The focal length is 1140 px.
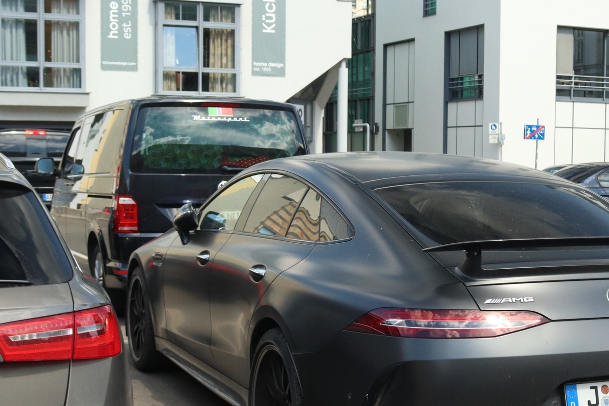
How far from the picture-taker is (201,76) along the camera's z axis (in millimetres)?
38564

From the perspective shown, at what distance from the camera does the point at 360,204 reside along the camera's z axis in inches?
199

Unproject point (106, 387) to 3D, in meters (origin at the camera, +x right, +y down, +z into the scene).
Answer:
(-0.68, 0.64, 4.00)

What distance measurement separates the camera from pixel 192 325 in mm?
6399

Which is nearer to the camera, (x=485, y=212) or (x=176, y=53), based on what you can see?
(x=485, y=212)

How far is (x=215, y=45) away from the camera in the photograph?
127 ft

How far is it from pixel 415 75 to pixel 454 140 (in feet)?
15.3

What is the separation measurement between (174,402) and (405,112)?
1797 inches

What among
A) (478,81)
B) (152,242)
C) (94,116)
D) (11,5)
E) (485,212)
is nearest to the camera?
(485,212)

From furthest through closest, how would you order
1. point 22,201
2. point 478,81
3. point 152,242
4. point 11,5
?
point 478,81, point 11,5, point 152,242, point 22,201

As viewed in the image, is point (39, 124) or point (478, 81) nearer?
point (39, 124)

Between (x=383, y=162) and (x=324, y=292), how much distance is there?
1.12m

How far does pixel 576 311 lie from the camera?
4.30 metres

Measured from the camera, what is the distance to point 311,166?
225 inches

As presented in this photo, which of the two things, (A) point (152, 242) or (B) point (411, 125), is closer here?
(A) point (152, 242)

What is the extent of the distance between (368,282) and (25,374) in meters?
1.40

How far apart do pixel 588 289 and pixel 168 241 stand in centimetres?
345

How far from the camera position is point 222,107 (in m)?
10.2

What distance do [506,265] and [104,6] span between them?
34418 mm

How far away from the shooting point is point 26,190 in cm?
430

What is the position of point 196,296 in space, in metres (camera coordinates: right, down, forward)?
(-0.59, 0.52, 6.32)

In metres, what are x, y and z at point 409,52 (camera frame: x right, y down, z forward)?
(4.77, -6.78, 51.78)

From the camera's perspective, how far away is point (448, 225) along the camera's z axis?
4.85 meters
